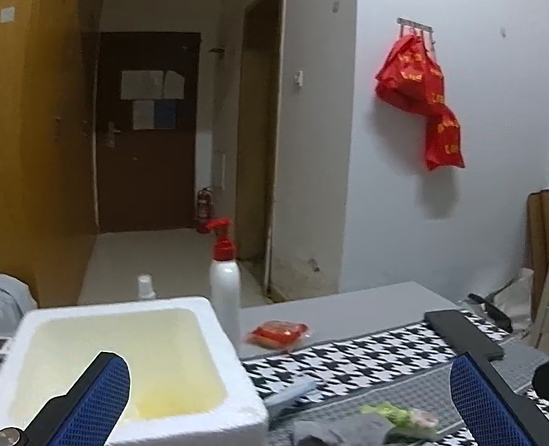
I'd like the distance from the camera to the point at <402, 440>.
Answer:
0.4 metres.
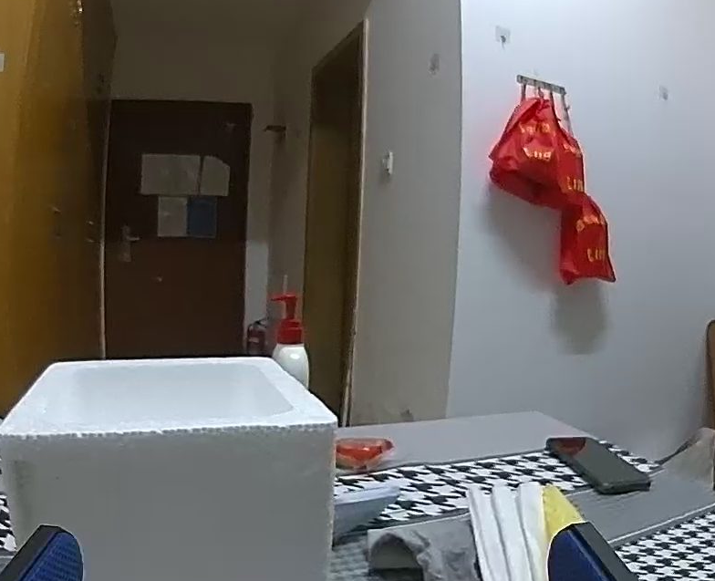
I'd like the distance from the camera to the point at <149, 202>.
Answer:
3.8 metres.
